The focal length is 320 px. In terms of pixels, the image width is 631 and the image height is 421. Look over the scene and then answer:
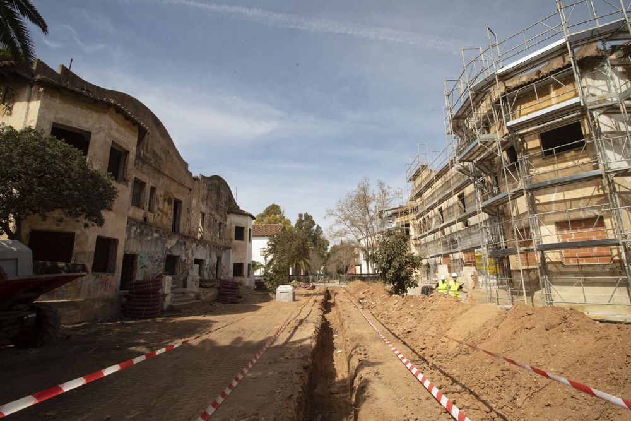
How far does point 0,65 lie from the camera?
395 inches

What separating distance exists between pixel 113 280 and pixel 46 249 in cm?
236

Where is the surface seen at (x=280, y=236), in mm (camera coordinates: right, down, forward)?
(-2879, 2127, 25984)

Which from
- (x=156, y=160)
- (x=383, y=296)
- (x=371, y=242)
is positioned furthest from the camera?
(x=371, y=242)

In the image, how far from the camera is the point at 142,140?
14.3 m

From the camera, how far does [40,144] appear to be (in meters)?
8.00

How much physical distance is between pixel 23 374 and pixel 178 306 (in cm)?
948

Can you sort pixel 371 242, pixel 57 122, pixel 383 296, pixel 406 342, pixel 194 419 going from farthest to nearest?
pixel 371 242 → pixel 383 296 → pixel 57 122 → pixel 406 342 → pixel 194 419

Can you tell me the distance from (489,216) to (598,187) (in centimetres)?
512

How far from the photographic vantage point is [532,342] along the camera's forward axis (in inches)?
242

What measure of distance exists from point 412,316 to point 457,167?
30.3 feet

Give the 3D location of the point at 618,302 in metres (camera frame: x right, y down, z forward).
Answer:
(9.78, 2.96, 10.21)

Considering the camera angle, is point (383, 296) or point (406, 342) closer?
point (406, 342)

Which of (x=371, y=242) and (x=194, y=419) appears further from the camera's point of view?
(x=371, y=242)

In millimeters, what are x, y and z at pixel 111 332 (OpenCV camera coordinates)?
(-5934, 3540, 9188)

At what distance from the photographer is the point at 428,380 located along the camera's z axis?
5684 millimetres

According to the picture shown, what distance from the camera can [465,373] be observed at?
5.98 meters

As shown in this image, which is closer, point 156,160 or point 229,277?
point 156,160

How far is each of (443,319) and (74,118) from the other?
13.9 m

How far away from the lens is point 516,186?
13016 millimetres

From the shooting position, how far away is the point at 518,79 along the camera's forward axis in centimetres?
1301

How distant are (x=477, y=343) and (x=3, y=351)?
408 inches

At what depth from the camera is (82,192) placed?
28.8 ft
